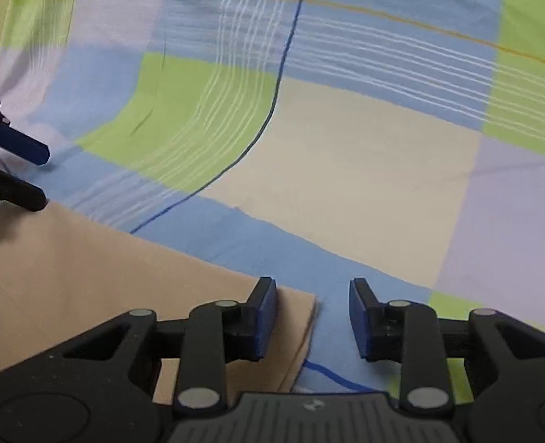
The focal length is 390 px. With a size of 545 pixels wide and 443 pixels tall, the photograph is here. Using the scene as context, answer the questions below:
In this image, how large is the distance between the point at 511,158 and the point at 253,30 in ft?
0.808

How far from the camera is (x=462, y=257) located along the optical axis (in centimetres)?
20.9

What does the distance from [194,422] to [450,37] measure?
30.5 cm

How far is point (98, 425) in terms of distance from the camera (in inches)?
2.03

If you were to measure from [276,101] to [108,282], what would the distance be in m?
0.212

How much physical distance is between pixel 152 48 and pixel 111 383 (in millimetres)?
393

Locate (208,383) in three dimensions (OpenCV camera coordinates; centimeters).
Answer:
(-1.2, 2.9, 6.6)

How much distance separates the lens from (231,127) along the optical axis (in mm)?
335

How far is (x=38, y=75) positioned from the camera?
0.461 meters

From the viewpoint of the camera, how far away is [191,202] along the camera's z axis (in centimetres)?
26.5

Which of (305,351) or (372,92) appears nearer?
(305,351)

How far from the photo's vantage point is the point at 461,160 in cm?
24.9

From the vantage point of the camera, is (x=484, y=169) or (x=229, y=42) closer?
(x=484, y=169)

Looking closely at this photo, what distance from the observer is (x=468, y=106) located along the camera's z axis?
0.835ft

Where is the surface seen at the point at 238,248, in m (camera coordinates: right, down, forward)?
(-0.019, 0.015, 0.223)

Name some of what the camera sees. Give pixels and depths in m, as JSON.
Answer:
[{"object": "checked cloth", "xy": [374, 117], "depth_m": 0.286}]

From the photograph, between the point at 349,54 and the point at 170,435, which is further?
the point at 349,54

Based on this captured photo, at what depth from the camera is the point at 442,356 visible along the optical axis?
0.232 ft
